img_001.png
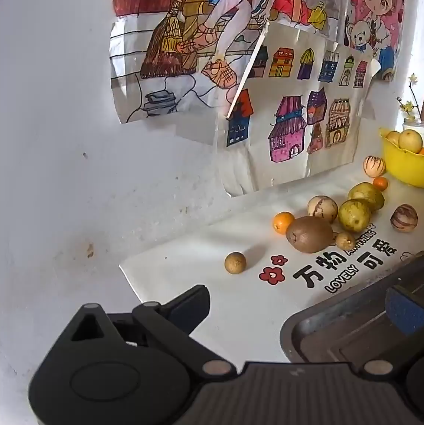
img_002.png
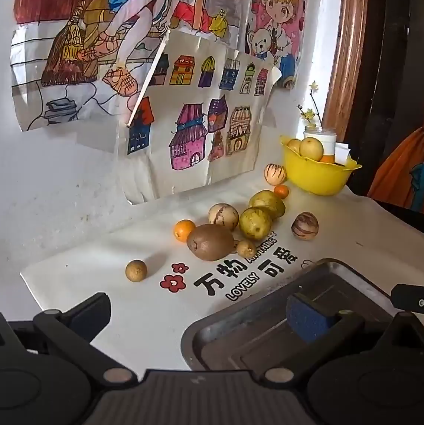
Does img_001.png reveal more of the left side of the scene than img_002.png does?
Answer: yes
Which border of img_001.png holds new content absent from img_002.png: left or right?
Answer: left
